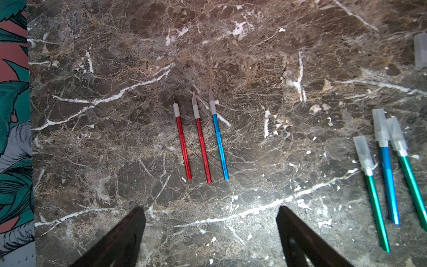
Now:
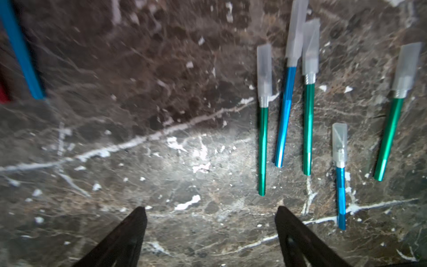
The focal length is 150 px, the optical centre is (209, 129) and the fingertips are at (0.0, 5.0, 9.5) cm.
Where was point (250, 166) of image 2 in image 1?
[367, 222]
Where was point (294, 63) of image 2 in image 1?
[385, 144]
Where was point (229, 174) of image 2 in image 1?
[350, 230]
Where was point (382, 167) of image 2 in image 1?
out of view
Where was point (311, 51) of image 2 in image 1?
[396, 135]
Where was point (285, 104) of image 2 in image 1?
[387, 172]
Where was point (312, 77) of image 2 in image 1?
[404, 152]
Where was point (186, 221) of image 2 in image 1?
out of view
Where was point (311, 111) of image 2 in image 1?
[412, 176]
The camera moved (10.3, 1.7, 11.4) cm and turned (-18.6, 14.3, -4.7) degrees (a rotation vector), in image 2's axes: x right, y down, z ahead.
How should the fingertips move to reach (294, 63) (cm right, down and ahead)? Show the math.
In image 1: (385, 144)
Lens distortion: small, but non-square pixels can throw off triangulation
Estimated depth ≈ 13.1 cm
Right of the camera ≈ 7.4 cm
Down from the camera ≈ -5.4 cm
From the fingertips = (right, down, depth) − fingertips = (7.4, -5.4, 13.1) − (0.0, 5.0, 9.5) = (7.4, -10.4, 3.6) cm
Would the fingertips close on that exact spot? no
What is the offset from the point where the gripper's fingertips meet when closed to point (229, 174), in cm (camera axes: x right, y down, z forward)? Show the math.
In image 1: (350, 230)
Lens distortion: small
Corrected for the turn = (350, 230) rotated by (18.6, -14.3, 4.7) degrees = (275, 167)
Shift in x = 275 − 229 = 46 px
Pixels from centre = 275 − 209 = 66 px
Depth = (focal length × move right − pixels from centre × move ahead) ÷ shift = (150 × 10.3 − 66 × 11.4) ÷ 46 = (1545 − 752.4) ÷ 46 = 792.6 ÷ 46 = 17.2 cm
Right of the camera ≈ 2.3 cm
Down from the camera ≈ 4.8 cm
From the fingertips = (right, down, depth) − fingertips = (2.3, 4.8, 17.2) − (0.0, 5.0, 9.5) = (2.3, -0.2, 7.7) cm
Would the fingertips close on that exact spot? no
